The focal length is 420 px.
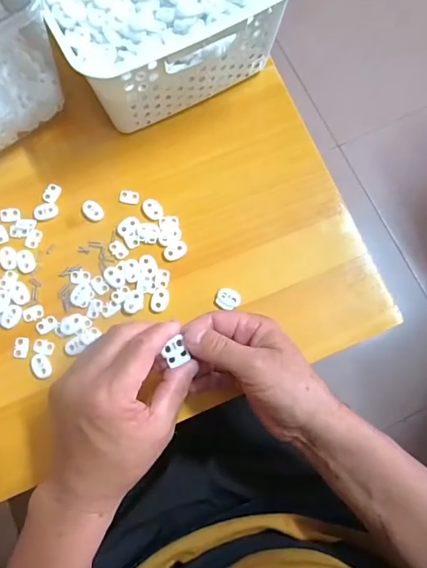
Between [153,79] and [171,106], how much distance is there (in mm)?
53

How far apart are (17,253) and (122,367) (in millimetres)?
193

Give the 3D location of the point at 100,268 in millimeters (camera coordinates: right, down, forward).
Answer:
(-108, -15, 399)

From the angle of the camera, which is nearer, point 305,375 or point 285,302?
point 305,375

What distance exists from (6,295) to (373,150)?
933mm

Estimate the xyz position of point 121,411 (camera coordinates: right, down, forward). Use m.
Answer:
(-0.059, 0.082, 0.267)

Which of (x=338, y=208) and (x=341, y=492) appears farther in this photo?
(x=338, y=208)

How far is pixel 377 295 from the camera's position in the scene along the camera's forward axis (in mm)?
396

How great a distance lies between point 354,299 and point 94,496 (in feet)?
0.906

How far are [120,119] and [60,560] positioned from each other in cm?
36.0

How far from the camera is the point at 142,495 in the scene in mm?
422

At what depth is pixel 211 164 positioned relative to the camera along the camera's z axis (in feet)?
1.401

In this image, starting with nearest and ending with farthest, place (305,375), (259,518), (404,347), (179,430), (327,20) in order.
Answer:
(305,375)
(259,518)
(179,430)
(404,347)
(327,20)

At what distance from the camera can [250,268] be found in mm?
403

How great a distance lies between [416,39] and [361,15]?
18.2 cm

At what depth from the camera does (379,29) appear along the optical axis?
123.7cm

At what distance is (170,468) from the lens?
43.1 cm

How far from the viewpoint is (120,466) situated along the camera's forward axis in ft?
0.909

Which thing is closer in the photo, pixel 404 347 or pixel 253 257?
pixel 253 257

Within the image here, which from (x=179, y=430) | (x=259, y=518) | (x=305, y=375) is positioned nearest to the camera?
(x=305, y=375)

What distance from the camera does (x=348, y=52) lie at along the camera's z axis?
50.82 inches

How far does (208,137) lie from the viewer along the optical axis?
43.1 cm

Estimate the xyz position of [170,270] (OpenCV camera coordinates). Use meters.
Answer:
(-0.041, -0.012, 0.399)
